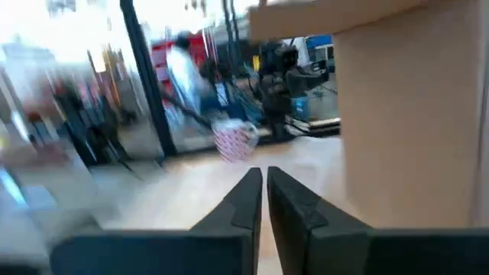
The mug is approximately twelve centimetres in width.
